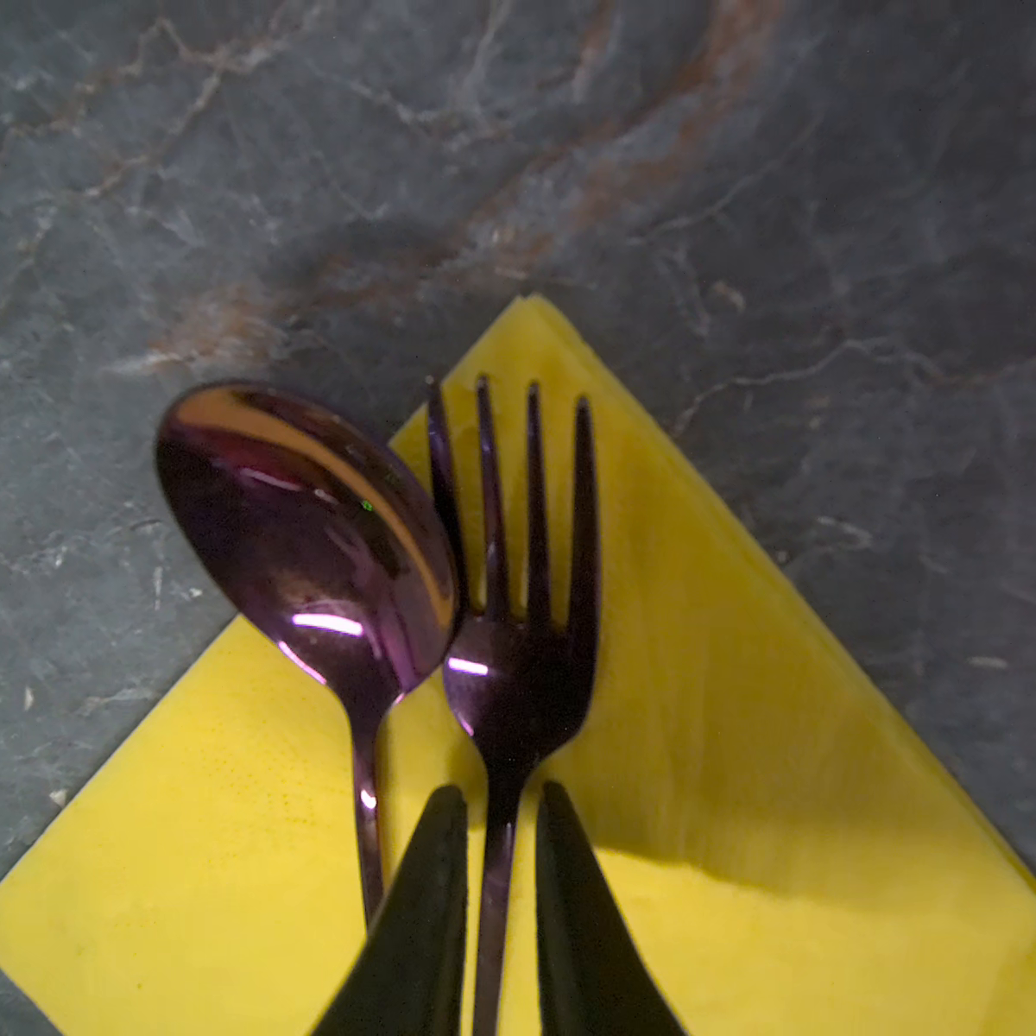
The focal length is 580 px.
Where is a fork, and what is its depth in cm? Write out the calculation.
Position in the image: (519, 674)
Edge pixels: (448, 702), (583, 718)
Size in the image = sqrt((583 - 448)^2 + (718 - 702)^2) = 136 px
Physical size: about 2.1 cm
Depth = focal length * physical size / size in the image = 580 * 2.1 / 136 = 9.0 cm
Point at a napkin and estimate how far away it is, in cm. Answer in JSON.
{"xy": [824, 893], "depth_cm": 8.9}
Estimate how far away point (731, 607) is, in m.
0.079
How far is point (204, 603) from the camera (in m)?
0.103
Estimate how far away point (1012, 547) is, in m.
0.071
